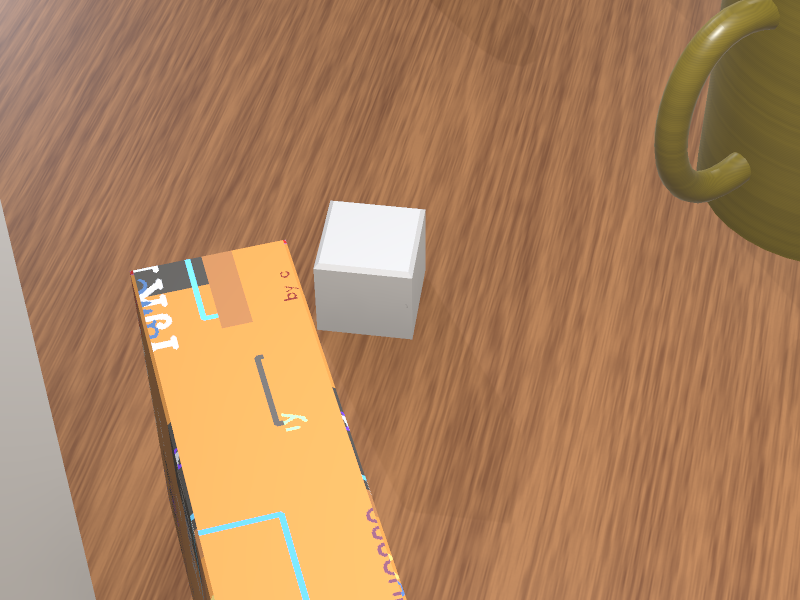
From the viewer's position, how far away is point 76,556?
0.389 metres

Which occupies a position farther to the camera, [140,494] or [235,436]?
[140,494]

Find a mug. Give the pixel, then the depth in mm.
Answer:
[739, 122], 545 mm

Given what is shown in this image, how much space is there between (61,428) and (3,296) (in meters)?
0.197

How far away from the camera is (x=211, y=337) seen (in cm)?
41.6

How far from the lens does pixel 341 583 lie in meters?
0.369

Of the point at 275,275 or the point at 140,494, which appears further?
the point at 140,494

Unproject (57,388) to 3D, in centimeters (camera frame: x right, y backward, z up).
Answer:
(-10.2, -53.0, -2.6)

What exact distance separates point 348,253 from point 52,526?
0.170 meters

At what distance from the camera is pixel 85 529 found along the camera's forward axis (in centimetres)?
49.4

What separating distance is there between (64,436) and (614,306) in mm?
172

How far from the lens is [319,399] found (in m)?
0.403

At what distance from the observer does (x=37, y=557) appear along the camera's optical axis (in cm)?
38.5

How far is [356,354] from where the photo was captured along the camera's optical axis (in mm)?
538

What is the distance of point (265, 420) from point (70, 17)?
0.299m

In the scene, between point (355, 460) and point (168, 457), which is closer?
point (355, 460)

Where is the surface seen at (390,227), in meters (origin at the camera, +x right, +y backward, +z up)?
(-0.003, -0.533, 0.022)

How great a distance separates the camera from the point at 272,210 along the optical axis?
1.906 feet
